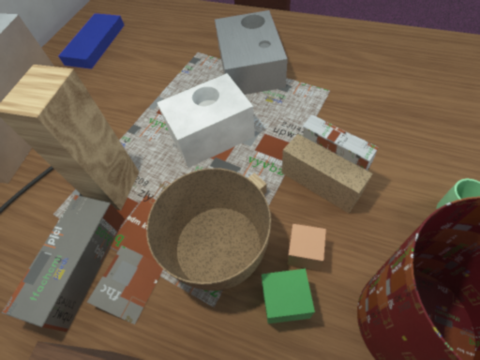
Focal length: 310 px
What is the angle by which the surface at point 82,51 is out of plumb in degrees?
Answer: 90°
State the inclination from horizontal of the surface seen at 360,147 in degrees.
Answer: 12°
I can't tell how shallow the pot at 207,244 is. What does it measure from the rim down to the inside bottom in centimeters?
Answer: 8.3 cm
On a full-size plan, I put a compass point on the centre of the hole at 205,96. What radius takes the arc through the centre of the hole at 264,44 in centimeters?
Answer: 15.8 cm
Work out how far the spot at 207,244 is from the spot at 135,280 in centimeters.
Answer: 10.0 cm
